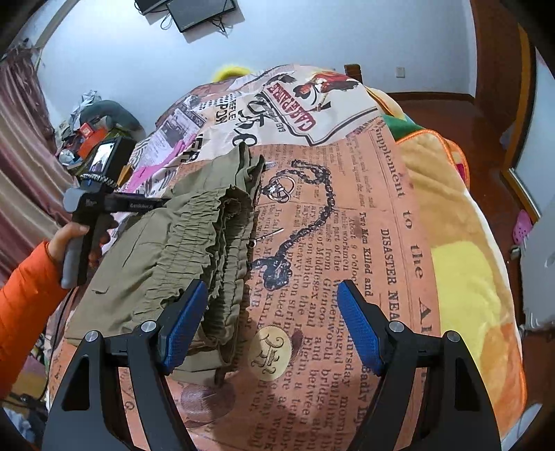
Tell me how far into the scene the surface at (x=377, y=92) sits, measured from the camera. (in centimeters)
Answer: The surface at (x=377, y=92) sits about 32.8 centimeters away.
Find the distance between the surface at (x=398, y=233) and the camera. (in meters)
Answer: Looks like 0.193 meters.
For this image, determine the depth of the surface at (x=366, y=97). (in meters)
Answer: About 0.321 meters from the camera.
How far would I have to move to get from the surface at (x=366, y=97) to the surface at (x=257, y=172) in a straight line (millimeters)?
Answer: roughly 264 millimeters
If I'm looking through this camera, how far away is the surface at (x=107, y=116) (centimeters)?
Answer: About 111.5 centimeters.
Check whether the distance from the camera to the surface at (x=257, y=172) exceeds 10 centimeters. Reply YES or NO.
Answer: YES.
